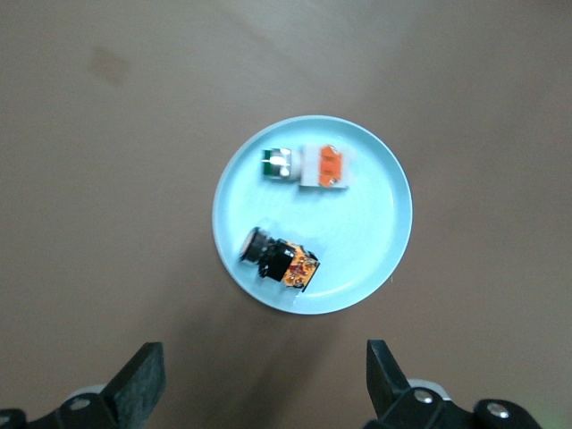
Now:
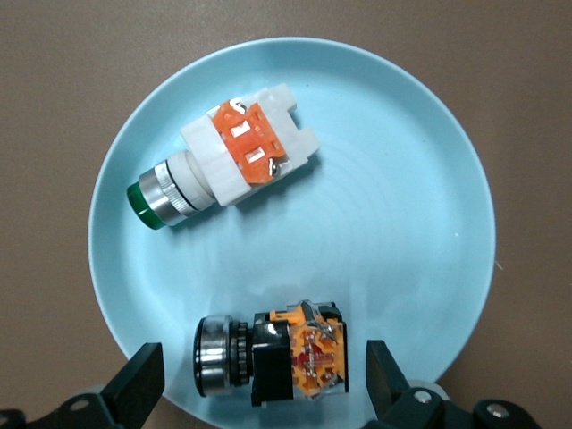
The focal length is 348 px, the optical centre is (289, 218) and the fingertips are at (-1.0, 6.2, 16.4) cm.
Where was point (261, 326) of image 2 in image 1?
[283, 245]
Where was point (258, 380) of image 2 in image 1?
[270, 266]
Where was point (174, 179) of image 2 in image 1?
[289, 161]
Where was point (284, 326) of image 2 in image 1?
[293, 250]
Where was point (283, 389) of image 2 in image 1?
[278, 276]
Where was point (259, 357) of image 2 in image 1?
[277, 257]
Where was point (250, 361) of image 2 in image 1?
[271, 257]
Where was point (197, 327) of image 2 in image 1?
[252, 229]
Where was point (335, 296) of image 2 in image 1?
[317, 251]
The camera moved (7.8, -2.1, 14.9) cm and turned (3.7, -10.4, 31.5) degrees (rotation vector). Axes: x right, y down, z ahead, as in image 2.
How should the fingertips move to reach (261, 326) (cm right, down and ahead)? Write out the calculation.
Same point in image 1: (283, 245)
Lens distortion: small
Corrected for the turn = (283, 245) rotated by (-3.7, 10.4, -31.5) degrees = (365, 249)
Parallax in x = 365 - 261 = 104 px
Pixels from centre = 365 - 289 = 76 px
Depth = (focal length * move right - pixels from centre * move ahead) / parallax = (348 * 7.8 - 76 * 14.9) / 104 = (2714.4 - 1132.4) / 104 = 1582 / 104 = 15.2 cm
Right of the camera = (x - centre x) * depth / focal length = (261 - 289) * 15.2 / 348 = -1.2 cm
Down from the camera = (y - centre y) * depth / focal length = (326 - 218) * 15.2 / 348 = 4.7 cm
Offset = (right, down, depth) - fingertips = (-1.2, 4.7, 15.2) - (-1.0, 6.2, 16.4) = (-0.2, -1.5, -1.2) cm
Is that point where the fingertips would close? maybe
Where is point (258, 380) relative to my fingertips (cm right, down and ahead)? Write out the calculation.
Same point in image 1: (270, 266)
Lens distortion: small
Corrected for the turn = (270, 266) rotated by (-3.7, 10.4, -31.5) degrees = (365, 275)
Parallax in x = 365 - 258 = 107 px
Pixels from centre = 365 - 289 = 76 px
Depth = (focal length * move right - pixels from centre * move ahead) / parallax = (348 * 7.8 - 76 * 14.9) / 107 = (2714.4 - 1132.4) / 107 = 1582 / 107 = 14.8 cm
Right of the camera = (x - centre x) * depth / focal length = (258 - 289) * 14.8 / 348 = -1.3 cm
Down from the camera = (y - centre y) * depth / focal length = (380 - 218) * 14.8 / 348 = 6.9 cm
Offset = (right, down, depth) - fingertips = (-1.3, 6.9, 14.8) - (-1.0, 6.2, 16.4) = (-0.3, 0.7, -1.6) cm
Is that point where the fingertips would close? yes
